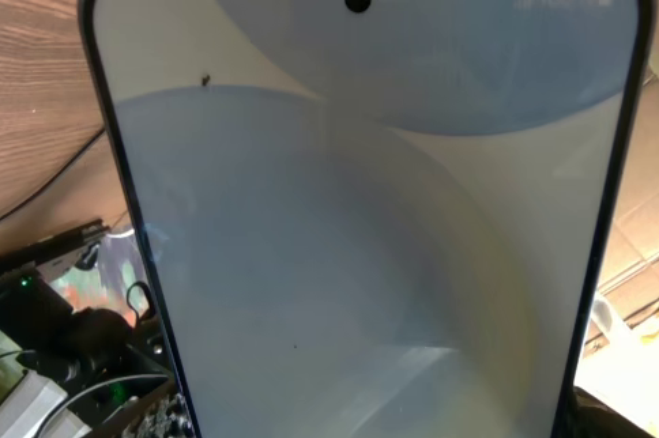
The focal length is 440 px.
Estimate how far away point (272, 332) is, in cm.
7.9
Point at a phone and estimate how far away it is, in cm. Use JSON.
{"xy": [369, 233], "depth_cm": 7.2}
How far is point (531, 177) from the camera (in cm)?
6.6
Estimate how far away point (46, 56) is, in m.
0.301
